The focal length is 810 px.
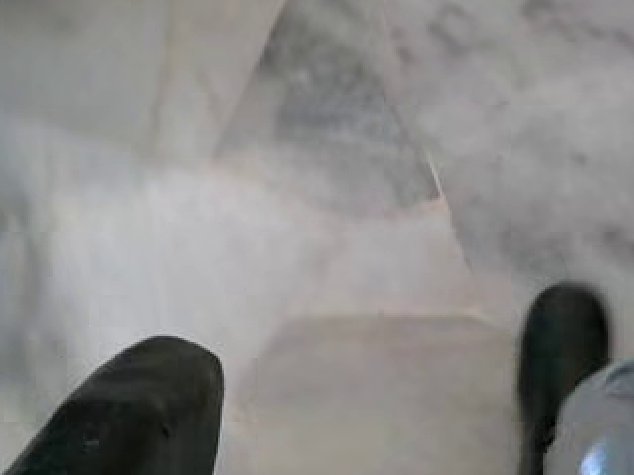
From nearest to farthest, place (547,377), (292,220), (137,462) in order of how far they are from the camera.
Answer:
(137,462), (547,377), (292,220)

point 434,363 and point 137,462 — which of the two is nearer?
point 137,462

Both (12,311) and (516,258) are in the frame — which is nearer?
(516,258)

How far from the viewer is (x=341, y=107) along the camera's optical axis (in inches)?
25.97

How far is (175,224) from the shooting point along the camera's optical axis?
677 millimetres

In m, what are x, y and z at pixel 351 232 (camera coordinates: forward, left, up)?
(0.650, -0.028, 0.003)

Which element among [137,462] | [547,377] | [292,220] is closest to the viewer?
[137,462]

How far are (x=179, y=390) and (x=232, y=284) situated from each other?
0.584 metres

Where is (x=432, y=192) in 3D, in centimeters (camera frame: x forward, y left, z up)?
(64.2, -9.2, 3.5)

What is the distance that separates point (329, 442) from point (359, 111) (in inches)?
10.54

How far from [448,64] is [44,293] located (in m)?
0.384

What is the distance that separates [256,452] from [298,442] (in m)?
0.036

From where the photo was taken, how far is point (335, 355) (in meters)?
0.645

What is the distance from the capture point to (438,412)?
0.628m

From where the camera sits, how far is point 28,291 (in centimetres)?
69.9

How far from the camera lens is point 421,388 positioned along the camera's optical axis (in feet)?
2.071

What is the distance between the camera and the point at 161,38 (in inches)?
27.50

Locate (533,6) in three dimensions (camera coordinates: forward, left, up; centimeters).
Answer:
(64.0, -17.1, 18.1)

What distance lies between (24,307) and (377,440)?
12.52 inches

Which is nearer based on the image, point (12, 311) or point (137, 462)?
point (137, 462)

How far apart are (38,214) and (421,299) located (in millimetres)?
330

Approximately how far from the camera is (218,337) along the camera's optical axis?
66.3 centimetres

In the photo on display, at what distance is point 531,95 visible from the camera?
0.635 meters
